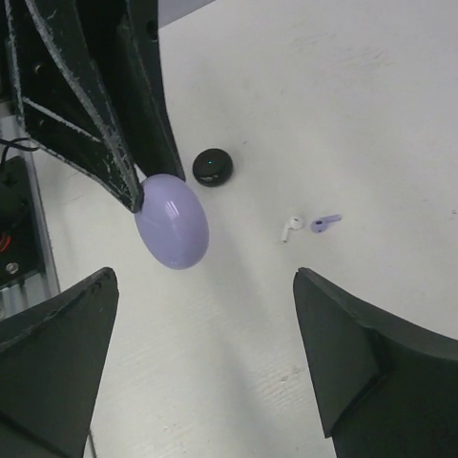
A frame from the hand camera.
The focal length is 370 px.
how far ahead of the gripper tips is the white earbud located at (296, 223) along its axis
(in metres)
0.172 metres
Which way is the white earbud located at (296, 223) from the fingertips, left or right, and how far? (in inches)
Right: 3.6 inches
